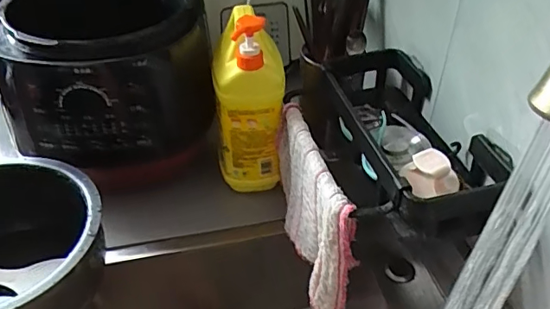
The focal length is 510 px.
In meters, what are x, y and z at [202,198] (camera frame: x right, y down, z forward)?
(-0.104, 0.064, 0.742)

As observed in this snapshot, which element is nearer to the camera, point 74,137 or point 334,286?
point 334,286

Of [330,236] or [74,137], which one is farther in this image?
[74,137]

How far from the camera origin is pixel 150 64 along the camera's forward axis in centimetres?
62.9

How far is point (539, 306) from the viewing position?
1.697 ft

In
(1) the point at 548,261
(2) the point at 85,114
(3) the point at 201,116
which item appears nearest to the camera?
(1) the point at 548,261

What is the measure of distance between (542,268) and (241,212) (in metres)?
0.40

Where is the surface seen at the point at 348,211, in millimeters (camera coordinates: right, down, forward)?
(72, 57, 506)

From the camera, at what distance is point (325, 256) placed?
0.56m

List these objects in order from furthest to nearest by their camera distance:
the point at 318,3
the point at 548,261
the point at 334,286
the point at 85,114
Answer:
1. the point at 318,3
2. the point at 85,114
3. the point at 334,286
4. the point at 548,261

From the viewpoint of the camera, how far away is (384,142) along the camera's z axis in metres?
0.62

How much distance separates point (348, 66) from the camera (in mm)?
709

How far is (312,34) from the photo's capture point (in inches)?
32.19

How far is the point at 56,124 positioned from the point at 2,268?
7.20 inches

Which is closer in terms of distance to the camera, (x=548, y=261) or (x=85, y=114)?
(x=548, y=261)

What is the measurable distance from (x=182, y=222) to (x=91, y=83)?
0.24 m

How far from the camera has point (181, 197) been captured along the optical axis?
2.402ft

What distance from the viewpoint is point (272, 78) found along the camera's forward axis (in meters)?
0.64

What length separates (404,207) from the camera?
0.50 m

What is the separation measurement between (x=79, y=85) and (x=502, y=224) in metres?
0.50

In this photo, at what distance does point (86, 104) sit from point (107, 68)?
0.06m

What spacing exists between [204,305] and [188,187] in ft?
0.63

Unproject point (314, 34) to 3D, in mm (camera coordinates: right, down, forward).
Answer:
(63, -192, 816)
